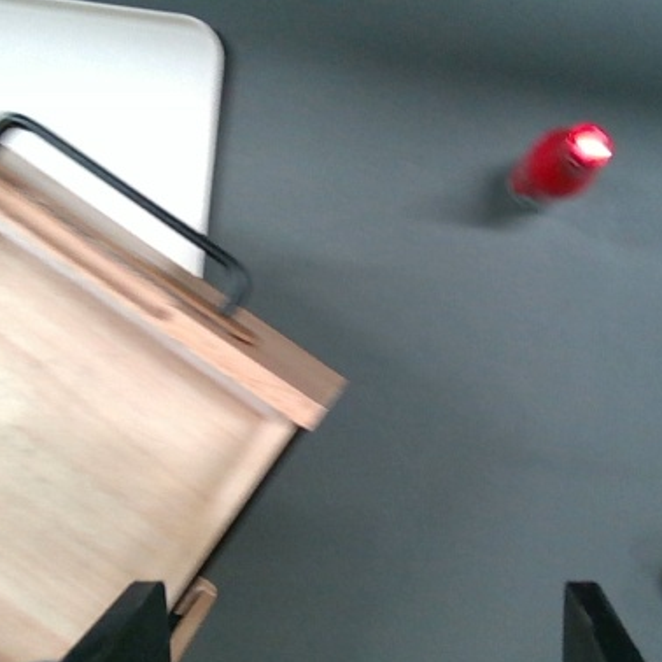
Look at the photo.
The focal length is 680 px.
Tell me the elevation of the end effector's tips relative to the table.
The drop is 49.9 cm.

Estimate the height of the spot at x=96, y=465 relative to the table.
Its height is 20.8 cm.

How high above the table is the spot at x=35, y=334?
It's 20.3 cm up.

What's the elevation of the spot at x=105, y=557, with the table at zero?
It's 21.3 cm up.

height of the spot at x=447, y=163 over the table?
It's 0.0 cm up.

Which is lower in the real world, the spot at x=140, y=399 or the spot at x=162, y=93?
The spot at x=162, y=93 is lower.

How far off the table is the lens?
The camera is at 64.6 cm.

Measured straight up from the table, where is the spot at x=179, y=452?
It's 20.9 cm up.

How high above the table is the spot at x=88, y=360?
It's 20.3 cm up.

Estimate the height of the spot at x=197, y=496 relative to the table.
Its height is 21.2 cm.

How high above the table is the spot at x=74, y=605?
It's 21.4 cm up.

